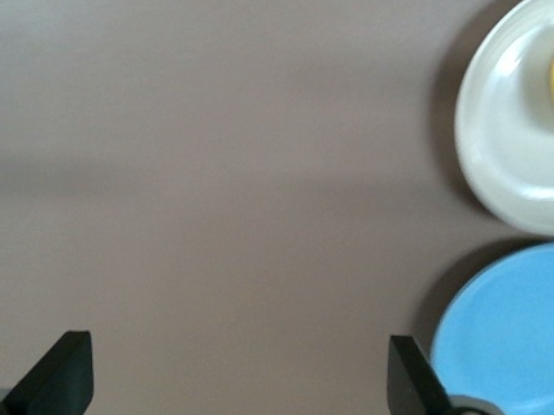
If someone looks at a mirrored copy of this photo, which side, left or right, should they search for the blue plate at (544, 337)?
1. right 2. left
Answer: 2
If air were blown at the blue plate at (544, 337) from the outside inward toward the photo's middle, which way would the blue plate at (544, 337) be pushed, left or right?
1. left 2. right
Answer: 1
